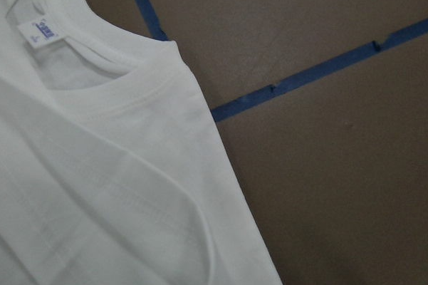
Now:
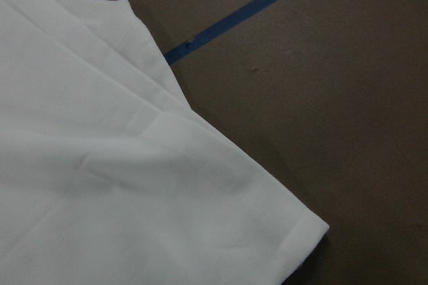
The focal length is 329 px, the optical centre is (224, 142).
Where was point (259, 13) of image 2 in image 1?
[351, 67]
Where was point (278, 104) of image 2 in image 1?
[375, 165]
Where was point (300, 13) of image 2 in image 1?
[394, 74]
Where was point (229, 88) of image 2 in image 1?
[320, 141]
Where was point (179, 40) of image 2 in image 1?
[262, 82]
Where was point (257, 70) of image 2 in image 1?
[351, 125]
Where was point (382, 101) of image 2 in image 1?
out of view
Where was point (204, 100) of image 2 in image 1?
[291, 150]
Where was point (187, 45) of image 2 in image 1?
[272, 88]
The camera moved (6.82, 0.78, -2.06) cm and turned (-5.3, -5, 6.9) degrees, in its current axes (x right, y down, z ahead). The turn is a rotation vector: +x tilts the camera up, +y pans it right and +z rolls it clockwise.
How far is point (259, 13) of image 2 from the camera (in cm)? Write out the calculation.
Same point in image 1: (351, 67)
Lens distortion: small
With the camera's turn undone = (351, 67) rotated by (5.3, 5, -6.9) degrees = (377, 13)
Disparity in x = 377 - 259 = 118 px
Pixels from centre = 377 - 224 = 153 px
Depth = (focal length * move right - pixels from centre * move ahead) / disparity = (329 * 6.82 - 153 * (-2.06)) / 118 = (2243.78 - (-315.18)) / 118 = 2558.96 / 118 = 21.7 cm
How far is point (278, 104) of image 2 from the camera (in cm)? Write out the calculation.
Same point in image 1: (375, 165)
Lens distortion: small
With the camera's turn undone = (375, 165) rotated by (5.3, 5, -6.9) degrees = (411, 114)
Disparity in x = 411 - 278 = 133 px
Pixels from centre = 411 - 224 = 187 px
Depth = (focal length * move right - pixels from centre * move ahead) / disparity = (329 * 6.82 - 187 * (-2.06)) / 133 = (2243.78 - (-385.22)) / 133 = 2629 / 133 = 19.8 cm
